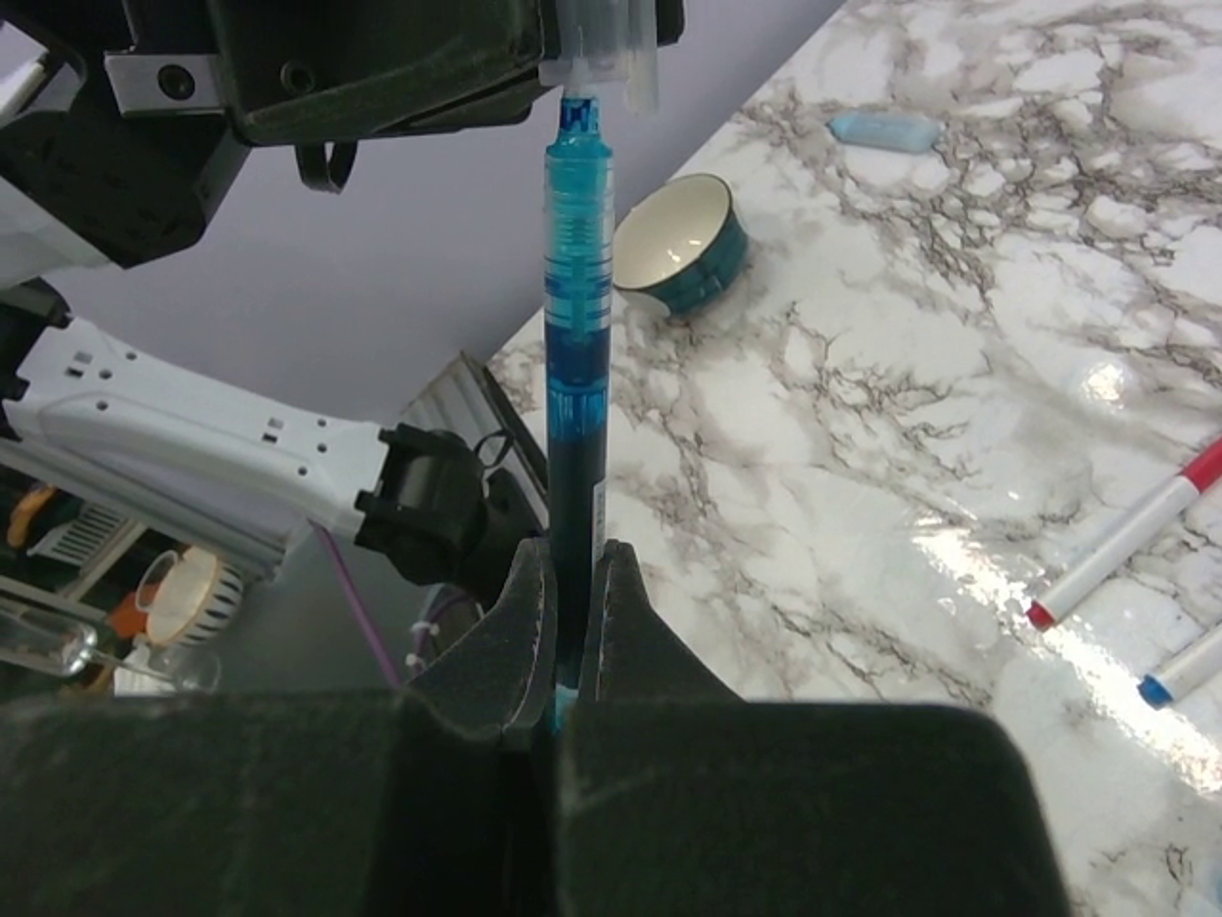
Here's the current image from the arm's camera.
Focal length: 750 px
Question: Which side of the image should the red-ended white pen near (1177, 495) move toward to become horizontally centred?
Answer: left

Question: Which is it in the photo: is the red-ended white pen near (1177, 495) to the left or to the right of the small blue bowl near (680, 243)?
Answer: right

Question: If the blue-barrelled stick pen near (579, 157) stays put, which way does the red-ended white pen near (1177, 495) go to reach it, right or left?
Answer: left

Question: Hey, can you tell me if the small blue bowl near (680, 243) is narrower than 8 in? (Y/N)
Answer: Y

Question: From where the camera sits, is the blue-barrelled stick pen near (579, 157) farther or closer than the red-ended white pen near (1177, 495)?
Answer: closer

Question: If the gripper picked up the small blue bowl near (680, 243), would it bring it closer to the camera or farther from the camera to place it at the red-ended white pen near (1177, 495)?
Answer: closer

